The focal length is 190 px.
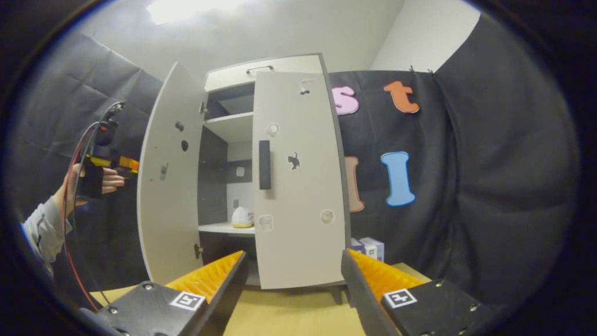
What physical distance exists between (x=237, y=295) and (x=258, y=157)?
450 mm

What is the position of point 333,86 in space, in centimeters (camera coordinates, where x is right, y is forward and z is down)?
(22.7, 106.9, -58.8)

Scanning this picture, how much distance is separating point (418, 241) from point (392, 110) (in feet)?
2.848

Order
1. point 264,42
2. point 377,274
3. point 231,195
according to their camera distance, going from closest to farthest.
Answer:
point 377,274, point 231,195, point 264,42

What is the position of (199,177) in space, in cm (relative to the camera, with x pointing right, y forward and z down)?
(-37.6, 63.9, 3.9)

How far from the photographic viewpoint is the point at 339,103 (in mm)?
1038

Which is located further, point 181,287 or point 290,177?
point 290,177

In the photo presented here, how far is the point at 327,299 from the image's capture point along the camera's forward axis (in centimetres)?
48.0

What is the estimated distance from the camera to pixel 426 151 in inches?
34.55

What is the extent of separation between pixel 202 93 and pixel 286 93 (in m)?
0.365

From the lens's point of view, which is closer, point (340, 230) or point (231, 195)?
point (340, 230)

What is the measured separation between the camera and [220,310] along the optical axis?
62 mm

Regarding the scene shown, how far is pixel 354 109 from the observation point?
1015 mm

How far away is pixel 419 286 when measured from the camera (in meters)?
0.061

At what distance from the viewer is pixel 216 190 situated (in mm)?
763

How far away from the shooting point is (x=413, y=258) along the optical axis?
79.5 cm

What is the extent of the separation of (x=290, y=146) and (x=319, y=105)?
193mm
